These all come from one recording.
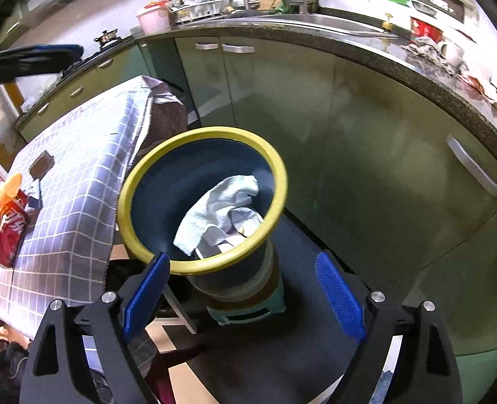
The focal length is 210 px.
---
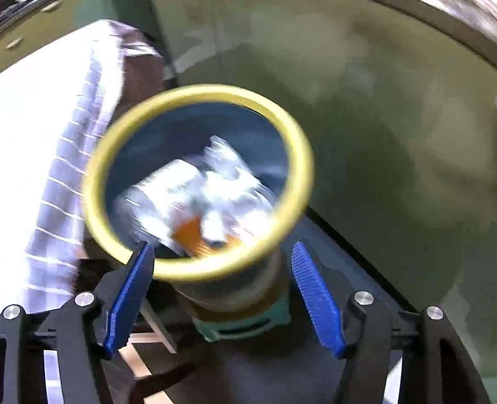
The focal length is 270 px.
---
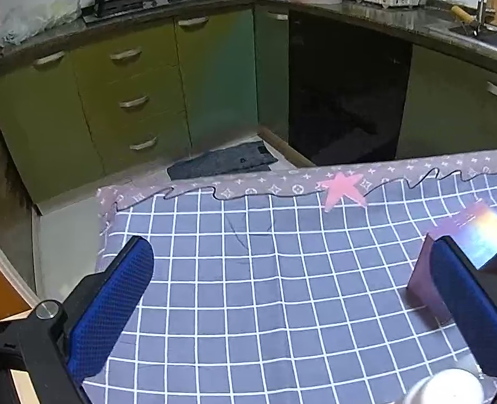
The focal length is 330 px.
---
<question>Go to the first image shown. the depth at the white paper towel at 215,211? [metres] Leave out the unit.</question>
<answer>0.346</answer>
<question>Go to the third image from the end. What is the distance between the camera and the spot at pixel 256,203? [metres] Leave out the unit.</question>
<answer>0.380</answer>
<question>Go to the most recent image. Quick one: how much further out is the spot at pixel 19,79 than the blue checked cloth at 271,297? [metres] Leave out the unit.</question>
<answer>0.748</answer>
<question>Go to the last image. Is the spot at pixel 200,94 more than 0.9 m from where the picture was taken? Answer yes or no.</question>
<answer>yes</answer>
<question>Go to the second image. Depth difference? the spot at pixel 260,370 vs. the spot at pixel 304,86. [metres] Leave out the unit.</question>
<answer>0.179</answer>
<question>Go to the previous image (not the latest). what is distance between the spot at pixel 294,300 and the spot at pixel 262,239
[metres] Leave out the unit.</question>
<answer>0.665</answer>
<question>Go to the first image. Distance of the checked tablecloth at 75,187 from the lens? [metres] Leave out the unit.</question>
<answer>0.222</answer>
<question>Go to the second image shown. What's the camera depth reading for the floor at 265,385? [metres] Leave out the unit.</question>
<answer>0.662</answer>
